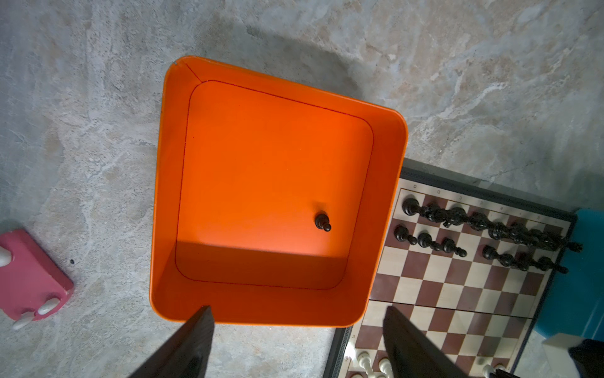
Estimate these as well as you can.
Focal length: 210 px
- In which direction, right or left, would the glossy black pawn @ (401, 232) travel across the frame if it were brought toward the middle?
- left
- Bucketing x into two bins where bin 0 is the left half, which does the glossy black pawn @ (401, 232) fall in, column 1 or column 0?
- column 1
